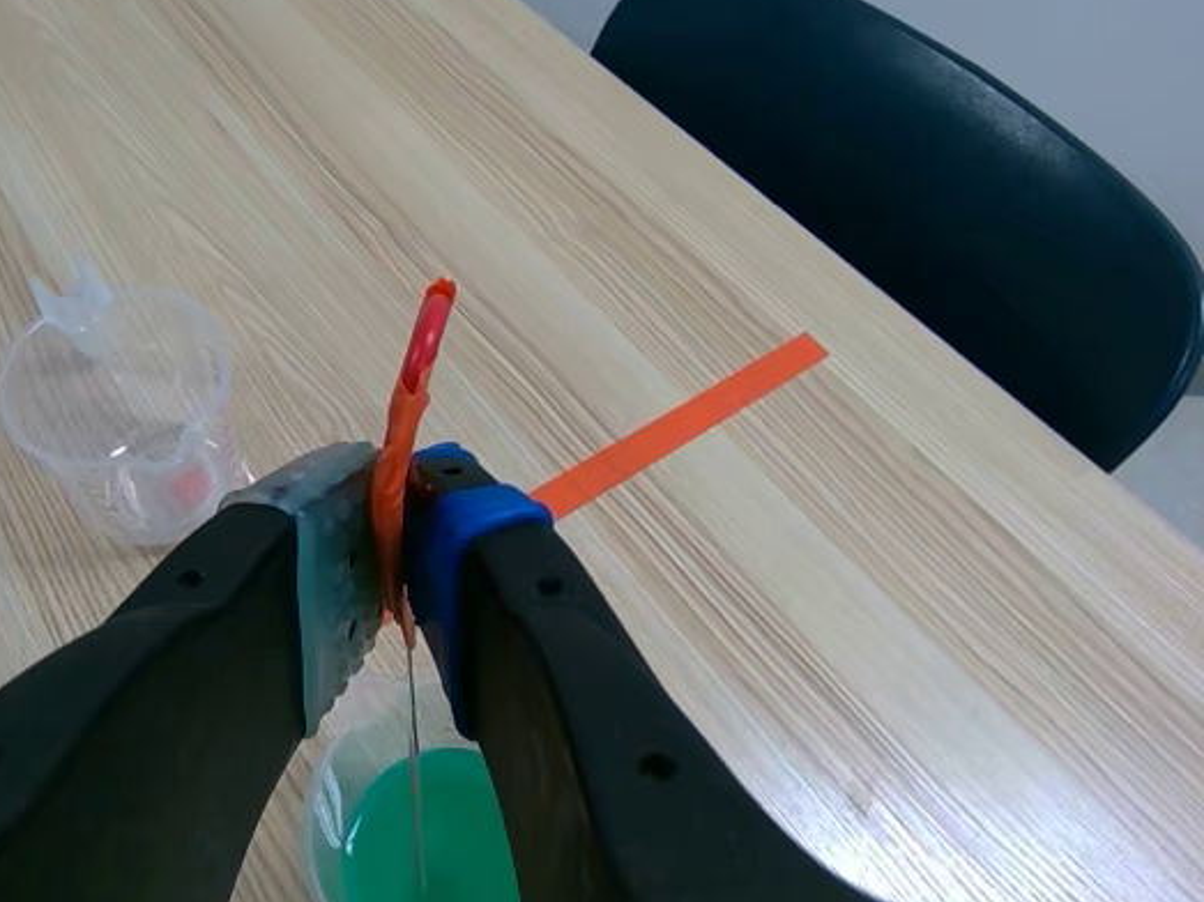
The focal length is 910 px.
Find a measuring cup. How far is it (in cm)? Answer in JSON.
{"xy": [116, 383], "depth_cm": 46.5}
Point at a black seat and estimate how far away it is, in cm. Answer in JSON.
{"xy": [951, 192], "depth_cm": 52.6}
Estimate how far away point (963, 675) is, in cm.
40.1
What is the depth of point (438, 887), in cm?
33.4
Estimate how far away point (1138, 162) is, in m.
0.790
